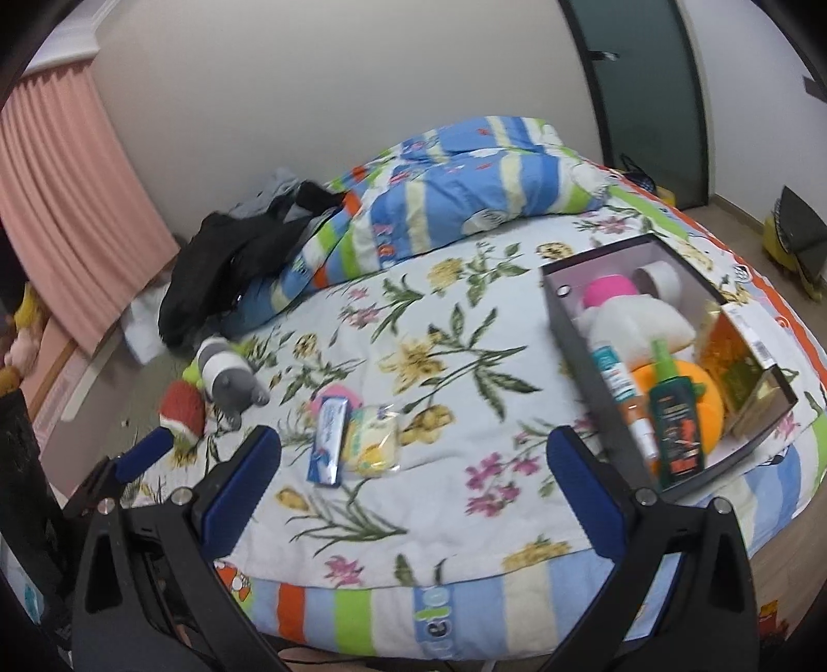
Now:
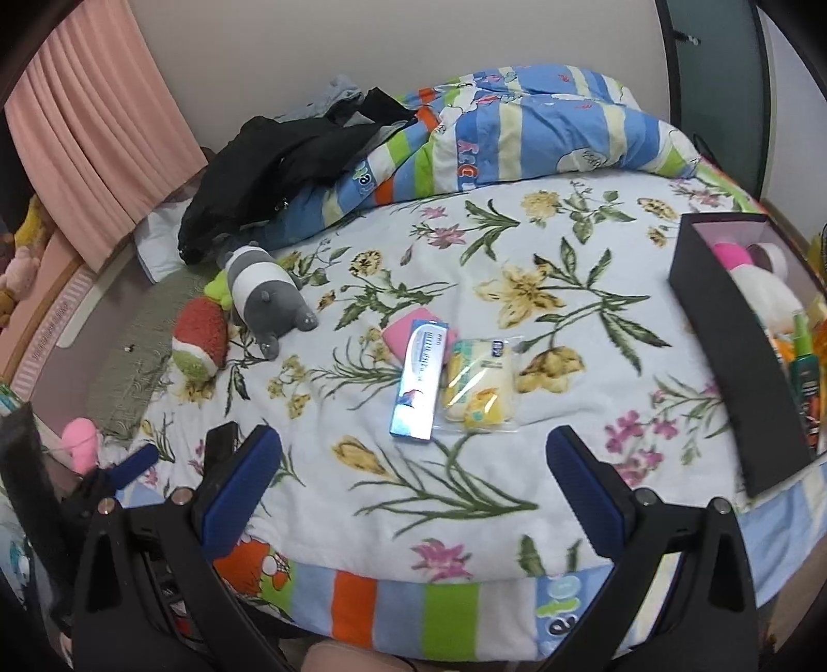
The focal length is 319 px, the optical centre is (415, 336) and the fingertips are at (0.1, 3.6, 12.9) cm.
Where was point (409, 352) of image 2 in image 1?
[319, 422]
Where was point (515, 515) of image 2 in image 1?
[393, 538]
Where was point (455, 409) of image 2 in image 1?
[351, 461]
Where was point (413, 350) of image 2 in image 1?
[322, 420]
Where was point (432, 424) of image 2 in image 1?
[337, 473]
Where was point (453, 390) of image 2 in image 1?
[349, 447]
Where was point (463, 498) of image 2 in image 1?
[358, 525]
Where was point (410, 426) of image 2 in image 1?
[321, 475]
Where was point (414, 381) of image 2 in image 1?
[323, 443]
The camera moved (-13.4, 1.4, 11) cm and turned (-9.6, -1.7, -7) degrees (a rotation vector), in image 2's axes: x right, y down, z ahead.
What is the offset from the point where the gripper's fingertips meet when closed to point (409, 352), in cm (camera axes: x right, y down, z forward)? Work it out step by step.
Match in image 1: (319, 422)
Lens distortion: too large to triangulate
Depth ≈ 36.0 cm
Right of the camera = (x - centre x) × depth / focal length = (409 - 415) × 36.0 / 319 = -0.7 cm
Down from the camera = (y - centre y) × depth / focal length = (352 - 336) × 36.0 / 319 = 1.8 cm
From the fingertips = (right, down, depth) - fingertips = (-0.7, 1.8, 36.0) - (0.1, 3.6, 12.9) = (-0.8, -1.8, 23.1) cm
If I closed now, would that point be between the fingertips? no
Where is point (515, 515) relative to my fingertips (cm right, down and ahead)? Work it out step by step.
Match in image 1: (393, 538)
Lens distortion: too large to triangulate
Depth ≈ 25.0 cm
Right of the camera ≈ 9.2 cm
Down from the camera ≈ 16.5 cm
From the fingertips = (right, down, depth) - fingertips = (9.2, 16.5, 25.0) - (0.1, 3.6, 12.9) = (9.1, 12.9, 12.1) cm
If I closed now, would that point be between the fingertips? no
